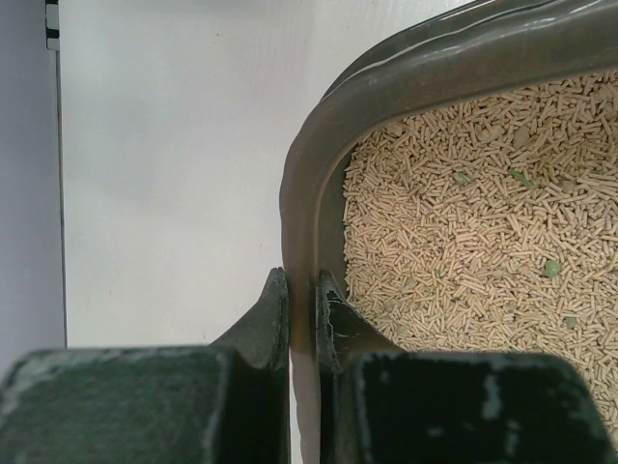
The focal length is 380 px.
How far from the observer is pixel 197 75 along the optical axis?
0.850 ft

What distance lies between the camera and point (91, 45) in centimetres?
30.5

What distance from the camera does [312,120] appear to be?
0.384ft

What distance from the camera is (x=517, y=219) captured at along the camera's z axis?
162 millimetres

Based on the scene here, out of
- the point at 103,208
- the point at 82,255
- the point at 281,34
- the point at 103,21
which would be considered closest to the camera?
the point at 281,34

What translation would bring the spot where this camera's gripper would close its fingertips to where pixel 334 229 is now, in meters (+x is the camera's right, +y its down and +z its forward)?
(0.014, -0.020, 0.046)

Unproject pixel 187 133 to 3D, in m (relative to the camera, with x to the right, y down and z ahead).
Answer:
(-0.090, -0.072, 0.272)

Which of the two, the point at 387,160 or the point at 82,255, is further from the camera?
the point at 82,255

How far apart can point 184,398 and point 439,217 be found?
16.3cm

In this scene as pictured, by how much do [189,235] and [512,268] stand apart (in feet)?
0.725

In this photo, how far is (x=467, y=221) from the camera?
0.172 metres

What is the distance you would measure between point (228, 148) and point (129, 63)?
0.115m

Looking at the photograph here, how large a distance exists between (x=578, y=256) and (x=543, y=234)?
0.016m

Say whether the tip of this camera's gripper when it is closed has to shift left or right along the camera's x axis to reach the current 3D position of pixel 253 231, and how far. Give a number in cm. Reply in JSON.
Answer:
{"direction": "left", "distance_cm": 3.8}

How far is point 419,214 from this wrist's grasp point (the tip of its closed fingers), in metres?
0.070

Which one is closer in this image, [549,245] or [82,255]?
[549,245]

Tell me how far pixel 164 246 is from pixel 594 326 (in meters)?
0.283

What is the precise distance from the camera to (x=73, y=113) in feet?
1.087

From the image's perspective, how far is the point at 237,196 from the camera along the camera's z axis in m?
0.261

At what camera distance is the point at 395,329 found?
0.649ft

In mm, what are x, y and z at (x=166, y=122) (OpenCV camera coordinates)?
(-109, -83, 280)

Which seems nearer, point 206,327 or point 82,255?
point 206,327

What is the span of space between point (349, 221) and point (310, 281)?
77 millimetres

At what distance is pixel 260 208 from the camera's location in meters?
0.253

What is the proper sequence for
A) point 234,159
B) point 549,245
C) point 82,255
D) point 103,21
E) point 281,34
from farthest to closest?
point 82,255 → point 103,21 → point 234,159 → point 281,34 → point 549,245

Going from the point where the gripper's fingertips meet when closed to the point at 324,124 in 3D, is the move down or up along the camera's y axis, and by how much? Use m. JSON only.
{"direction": "up", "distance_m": 0.052}

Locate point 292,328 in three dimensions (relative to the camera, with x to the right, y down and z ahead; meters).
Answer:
(-0.007, 0.033, 0.130)
